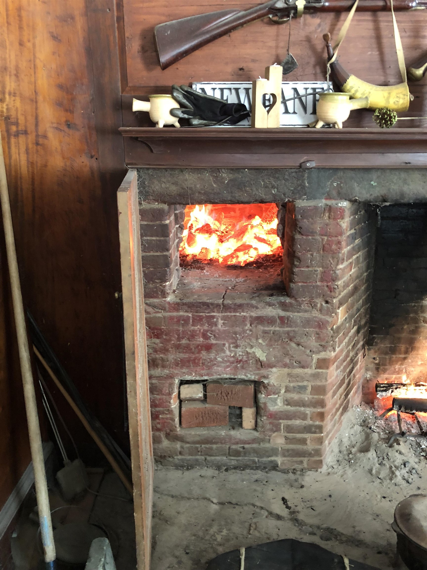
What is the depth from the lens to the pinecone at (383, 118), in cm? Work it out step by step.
Opposite edges: (372, 118), (397, 118)
Actual size parallel to the image plane ≈ 7.7 cm
Size in the image = 397 - 372 = 25 px
Focal length ≈ 460 px
Distance = focal length · actual size / size in the image = 460 · 7.7 / 25 = 141.7 cm
